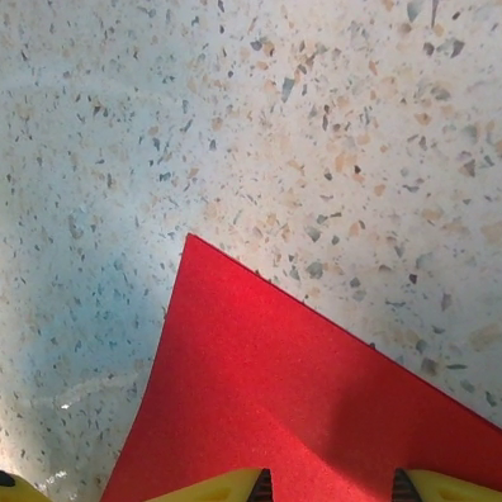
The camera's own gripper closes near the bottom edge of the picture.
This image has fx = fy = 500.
> Quick check: fingertips to the red paper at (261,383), along the approach axis, how far?
[a] 9.5 cm
[b] 2.3 cm
[c] 19.5 cm
[d] 4.6 cm
b
> Does the red paper appear on the left or right relative to the tool tip?
[a] right
[b] left
b
